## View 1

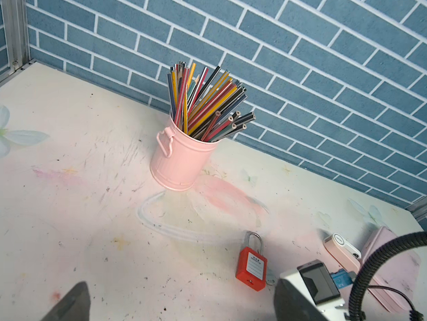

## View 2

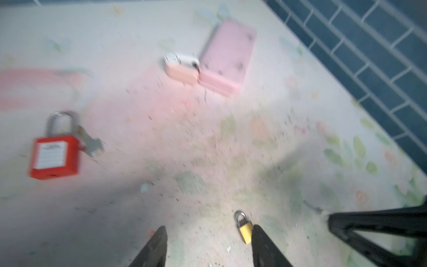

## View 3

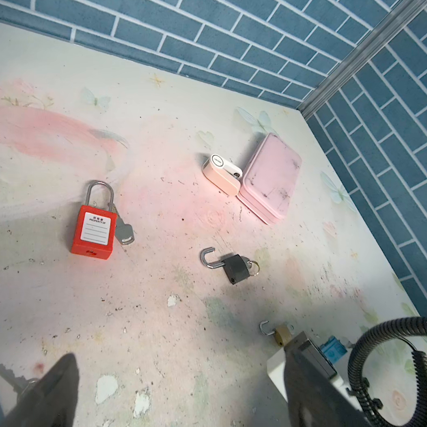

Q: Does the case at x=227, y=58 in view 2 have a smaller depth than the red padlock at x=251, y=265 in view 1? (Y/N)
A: Y.
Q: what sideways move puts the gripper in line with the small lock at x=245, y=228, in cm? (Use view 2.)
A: Right by 5.4 centimetres.
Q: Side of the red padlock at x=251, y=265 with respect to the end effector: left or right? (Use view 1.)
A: Right.
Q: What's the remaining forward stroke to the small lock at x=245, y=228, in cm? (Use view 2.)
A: Approximately 7.6 centimetres.
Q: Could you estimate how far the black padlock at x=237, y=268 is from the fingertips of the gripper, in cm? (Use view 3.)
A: Approximately 27.8 centimetres.
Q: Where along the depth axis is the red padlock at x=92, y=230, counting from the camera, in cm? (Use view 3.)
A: Approximately 28.3 centimetres.
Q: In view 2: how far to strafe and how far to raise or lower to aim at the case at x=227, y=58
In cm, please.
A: Right by 4.4 centimetres, up by 10.1 centimetres.
